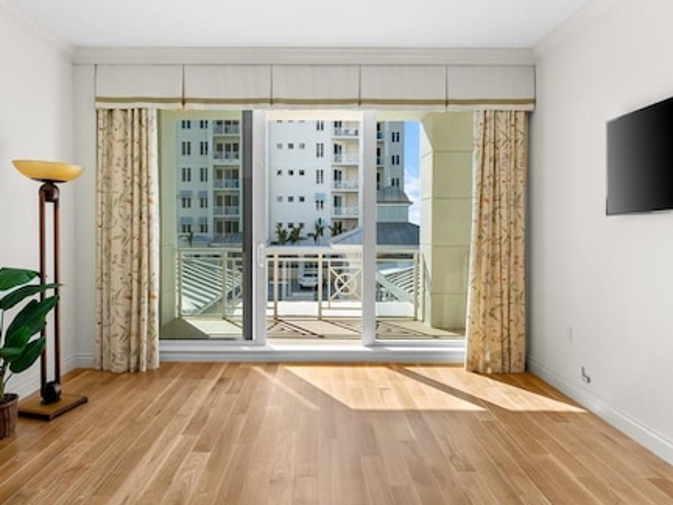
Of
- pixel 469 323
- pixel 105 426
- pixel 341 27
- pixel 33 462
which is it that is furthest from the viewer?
pixel 469 323

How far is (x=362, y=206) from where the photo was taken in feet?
16.0

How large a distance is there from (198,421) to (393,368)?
186 cm

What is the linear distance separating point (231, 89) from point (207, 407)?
8.23 feet

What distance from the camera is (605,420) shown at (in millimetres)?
3553

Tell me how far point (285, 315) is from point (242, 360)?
112 cm

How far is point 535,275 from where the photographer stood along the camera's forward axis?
15.1ft

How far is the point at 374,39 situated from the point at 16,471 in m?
3.61

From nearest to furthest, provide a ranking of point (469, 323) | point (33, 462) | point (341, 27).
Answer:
point (33, 462)
point (341, 27)
point (469, 323)

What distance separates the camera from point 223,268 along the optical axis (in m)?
4.85

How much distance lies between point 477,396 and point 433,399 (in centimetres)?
34

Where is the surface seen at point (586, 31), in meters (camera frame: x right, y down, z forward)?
(1.67, -1.48, 3.69)

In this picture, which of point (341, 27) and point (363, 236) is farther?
point (363, 236)

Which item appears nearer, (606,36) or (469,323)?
(606,36)

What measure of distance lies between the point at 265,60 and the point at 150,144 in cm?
118

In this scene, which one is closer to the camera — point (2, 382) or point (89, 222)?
point (2, 382)

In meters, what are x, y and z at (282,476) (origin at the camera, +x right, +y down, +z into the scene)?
(-0.26, 1.07, 2.66)

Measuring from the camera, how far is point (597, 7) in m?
3.48

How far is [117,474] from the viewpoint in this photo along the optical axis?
2629 mm

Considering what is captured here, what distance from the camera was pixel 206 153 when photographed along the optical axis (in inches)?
187

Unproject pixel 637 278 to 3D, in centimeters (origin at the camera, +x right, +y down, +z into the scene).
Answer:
(170, 14, 322)

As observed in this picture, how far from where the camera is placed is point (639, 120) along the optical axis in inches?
119

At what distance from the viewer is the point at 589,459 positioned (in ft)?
9.76
